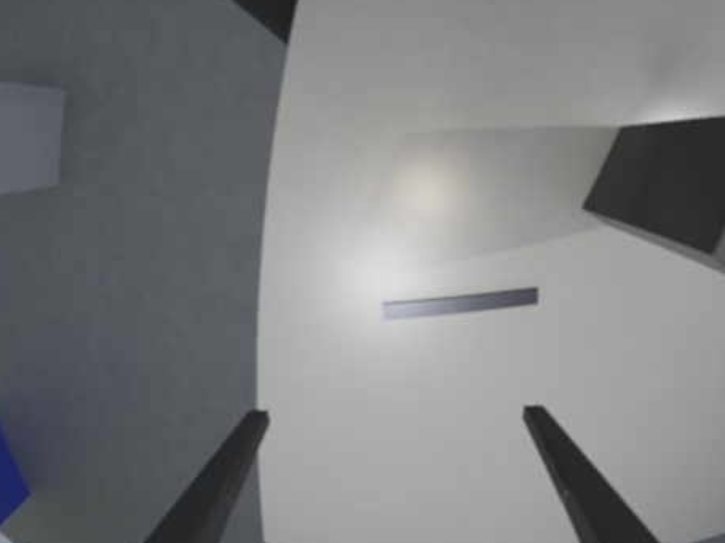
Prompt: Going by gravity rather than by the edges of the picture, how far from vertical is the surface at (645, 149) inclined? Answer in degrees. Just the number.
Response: 0

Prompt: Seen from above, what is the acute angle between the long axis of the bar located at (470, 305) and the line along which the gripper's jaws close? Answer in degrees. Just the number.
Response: 5

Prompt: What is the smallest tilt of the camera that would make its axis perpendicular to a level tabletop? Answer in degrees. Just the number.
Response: 18

